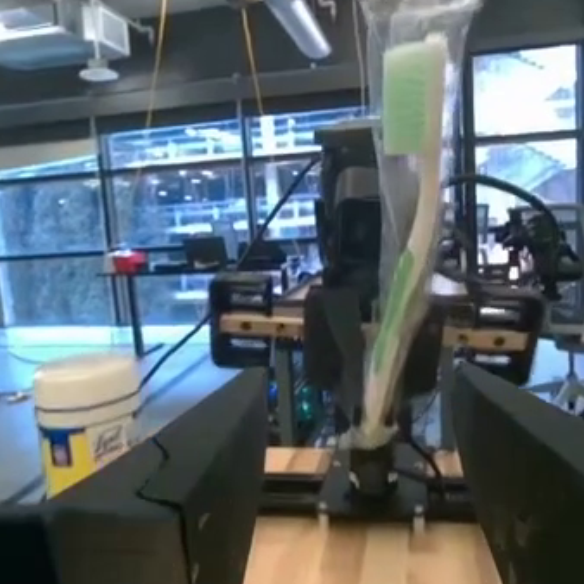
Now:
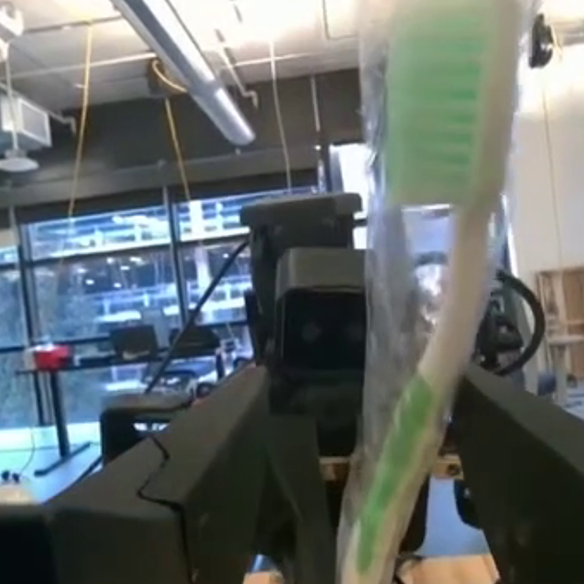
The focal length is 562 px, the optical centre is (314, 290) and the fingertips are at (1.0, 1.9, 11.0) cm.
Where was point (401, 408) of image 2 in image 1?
[397, 274]
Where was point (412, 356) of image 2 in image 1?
[404, 237]
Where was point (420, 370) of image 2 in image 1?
[409, 245]
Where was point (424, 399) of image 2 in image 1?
[409, 266]
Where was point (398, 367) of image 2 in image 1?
[396, 245]
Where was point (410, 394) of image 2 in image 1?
[401, 263]
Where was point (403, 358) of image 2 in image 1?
[398, 239]
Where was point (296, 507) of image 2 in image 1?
[344, 351]
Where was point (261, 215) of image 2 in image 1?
[331, 137]
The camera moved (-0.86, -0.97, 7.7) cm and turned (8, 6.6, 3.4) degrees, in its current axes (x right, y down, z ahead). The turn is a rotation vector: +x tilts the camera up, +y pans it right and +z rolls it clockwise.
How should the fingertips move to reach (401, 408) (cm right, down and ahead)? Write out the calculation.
Same point in image 1: (397, 274)
Lens distortion: small
With the camera's turn undone = (397, 274) rotated by (-8, -6.6, -3.4) degrees = (333, 350)
Parallax in x = 333 - 401 = -68 px
Pixels from centre = 333 - 314 = 19 px
Depth = (focal length · move right - pixels from centre · move ahead) / parallax = (562 · (-0.86) - 19 · 7.7) / (-68) = (-483.32 - 146.3) / (-68) = -629.62 / (-68) = 9.3 cm
Right of the camera = (x - centre x) · depth / focal length = (401 - 314) · 9.3 / 562 = 1.4 cm
Down from the camera = (y - centre y) · depth / focal length = (408 - 290) · 9.3 / 562 = 2.0 cm
From the fingertips = (right, down, depth) - fingertips = (1.4, 2.0, 9.3) - (1.0, 1.9, 11.0) = (0.4, 0.1, -1.7) cm
Between the fingers? yes
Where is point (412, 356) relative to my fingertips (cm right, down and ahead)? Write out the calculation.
Same point in image 1: (404, 237)
Lens distortion: small
With the camera's turn undone = (404, 237) rotated by (-8, -6.6, -3.4) degrees = (337, 313)
Parallax in x = 337 - 412 = -75 px
Pixels from centre = 337 - 314 = 23 px
Depth = (focal length · move right - pixels from centre · move ahead) / parallax = (562 · (-0.86) - 23 · 7.7) / (-75) = (-483.32 - 177.1) / (-75) = -660.42 / (-75) = 8.8 cm
Right of the camera = (x - centre x) · depth / focal length = (412 - 314) · 8.8 / 562 = 1.5 cm
Down from the camera = (y - centre y) · depth / focal length = (356 - 290) · 8.8 / 562 = 1.0 cm
From the fingertips = (right, down, depth) - fingertips = (1.5, 1.0, 8.8) - (1.0, 1.9, 11.0) = (0.5, -0.9, -2.2) cm
Between the fingers? maybe
